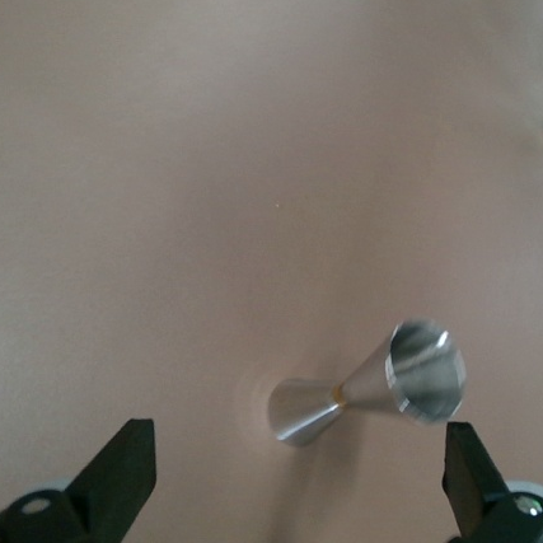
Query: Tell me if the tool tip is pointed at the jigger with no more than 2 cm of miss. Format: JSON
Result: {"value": false}
